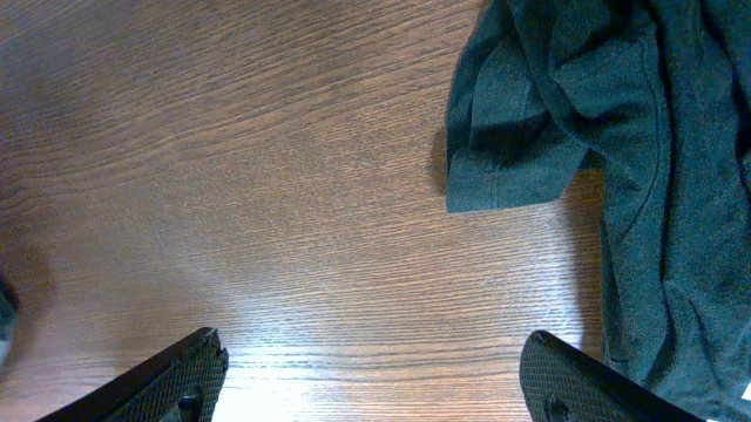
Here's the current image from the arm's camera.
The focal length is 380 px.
Up or down in image to aim the jaws at the grey cloth at (606, 81) ... Up.
required lateral move for the grey cloth at (606, 81) ... Right.
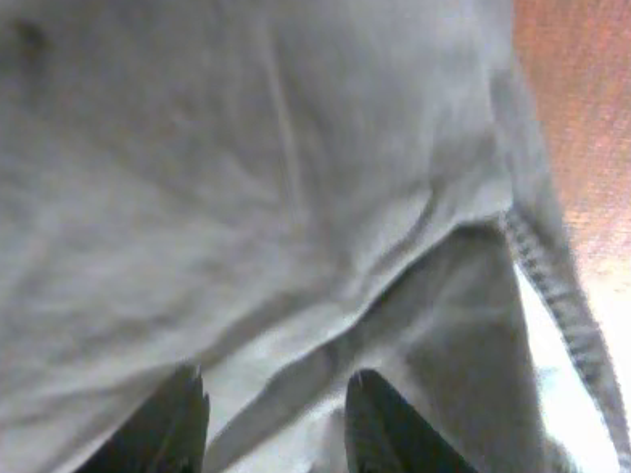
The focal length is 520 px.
Up or down in image to aim the jaws at the grey cloth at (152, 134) ... Up.
required lateral move for the grey cloth ... Left.
